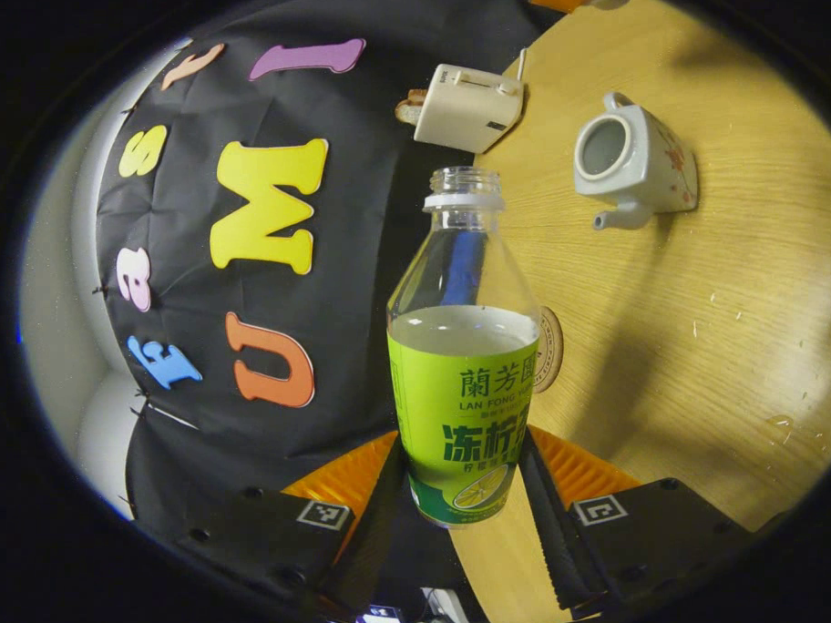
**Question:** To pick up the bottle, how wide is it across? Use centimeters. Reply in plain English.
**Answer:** It measures about 5.3 cm.

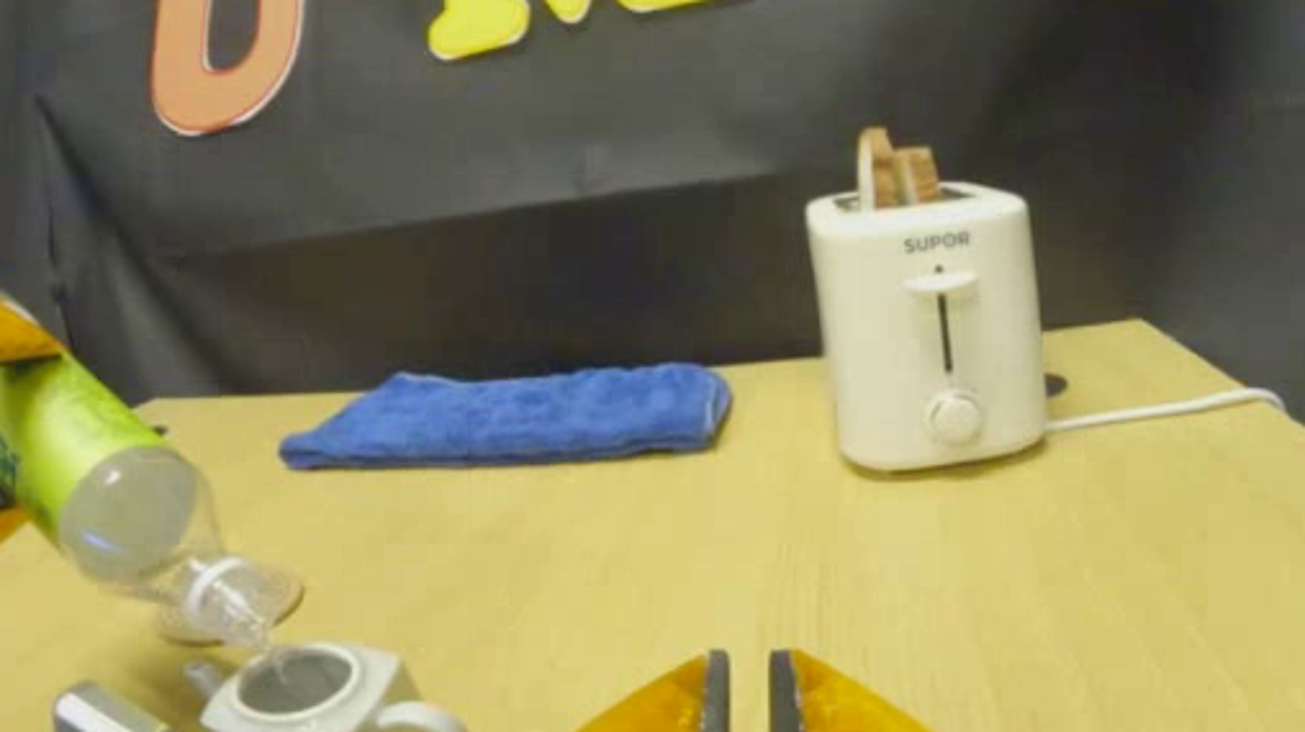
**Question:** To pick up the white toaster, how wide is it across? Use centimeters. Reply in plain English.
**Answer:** It measures about 12.2 cm.

